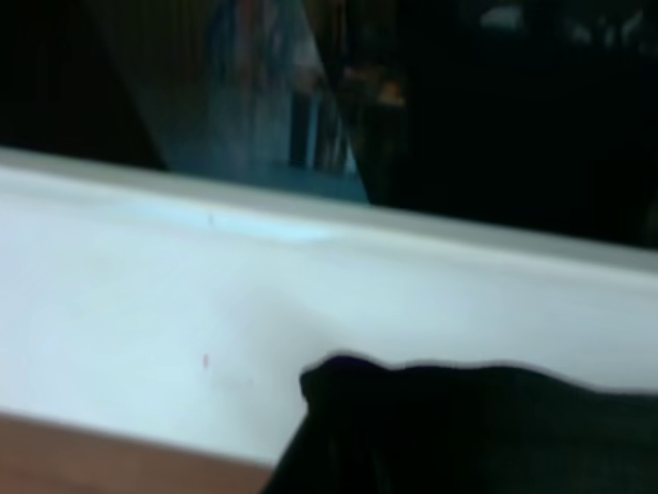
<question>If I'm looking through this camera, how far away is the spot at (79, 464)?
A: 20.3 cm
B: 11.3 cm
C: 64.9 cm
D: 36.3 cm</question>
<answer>C</answer>
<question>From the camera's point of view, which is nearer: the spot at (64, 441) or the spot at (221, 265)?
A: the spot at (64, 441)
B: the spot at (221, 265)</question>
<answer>B</answer>
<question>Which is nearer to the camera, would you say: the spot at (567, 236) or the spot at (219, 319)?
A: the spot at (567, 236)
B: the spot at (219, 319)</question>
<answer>A</answer>
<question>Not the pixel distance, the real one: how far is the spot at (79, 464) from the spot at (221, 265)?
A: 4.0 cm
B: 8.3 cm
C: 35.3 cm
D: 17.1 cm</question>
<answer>C</answer>
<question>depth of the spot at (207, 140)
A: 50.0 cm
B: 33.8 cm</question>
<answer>A</answer>
